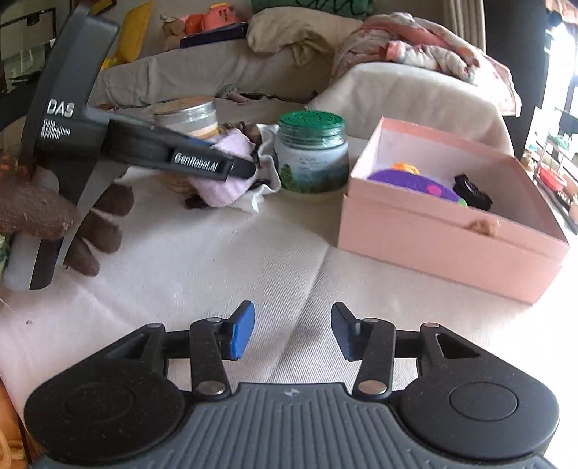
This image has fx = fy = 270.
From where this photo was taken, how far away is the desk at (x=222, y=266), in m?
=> about 0.214 m
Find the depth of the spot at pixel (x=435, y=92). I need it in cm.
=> about 32.6 cm
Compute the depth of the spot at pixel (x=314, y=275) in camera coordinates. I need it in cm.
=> about 20.6 cm
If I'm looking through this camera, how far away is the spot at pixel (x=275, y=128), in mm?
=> about 279 mm
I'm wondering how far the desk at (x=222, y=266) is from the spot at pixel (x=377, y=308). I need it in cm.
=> about 12.3 cm
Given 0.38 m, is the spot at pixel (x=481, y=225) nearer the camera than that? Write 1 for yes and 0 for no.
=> 1
